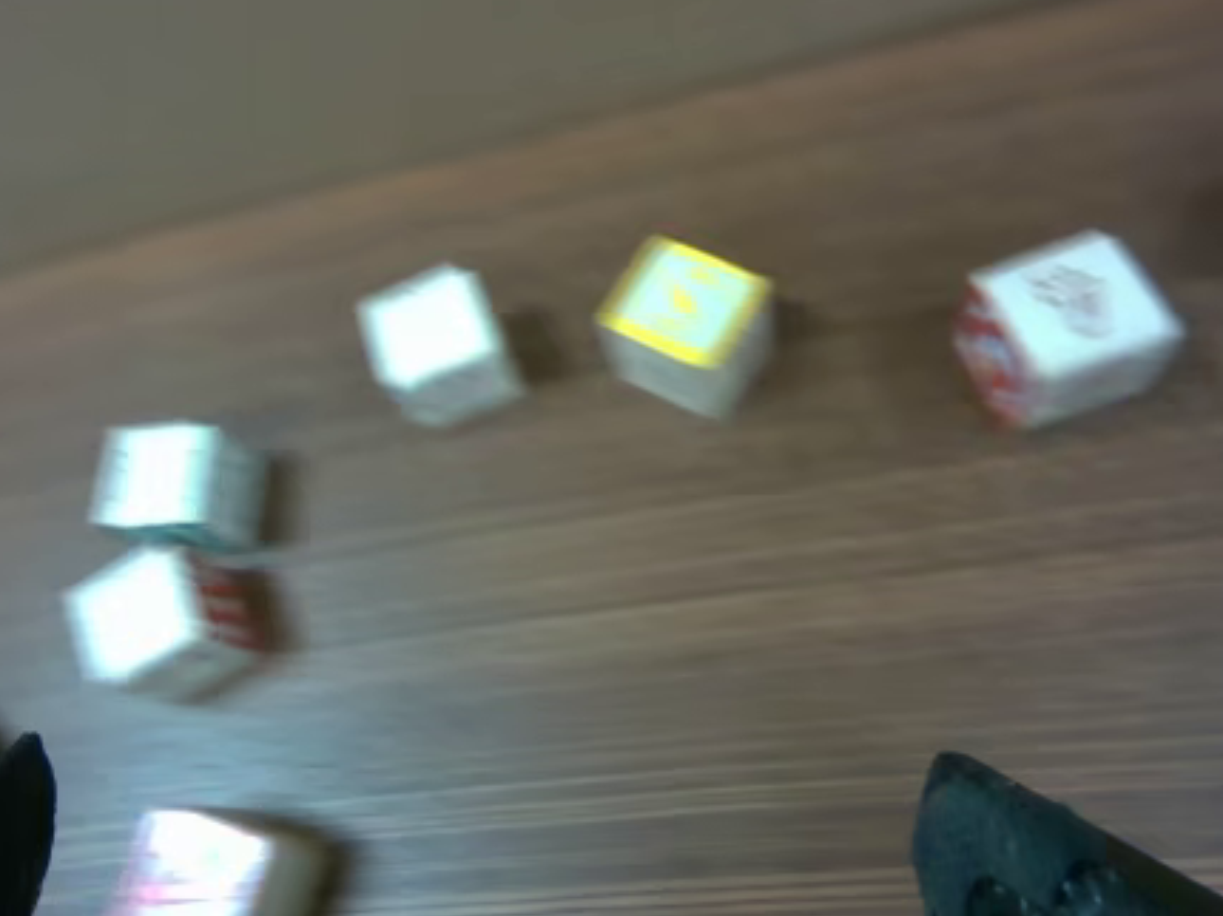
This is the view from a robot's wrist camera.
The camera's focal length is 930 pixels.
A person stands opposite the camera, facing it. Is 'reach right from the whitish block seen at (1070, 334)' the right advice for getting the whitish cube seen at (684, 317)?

yes

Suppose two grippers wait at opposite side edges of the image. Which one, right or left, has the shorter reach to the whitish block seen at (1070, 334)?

right

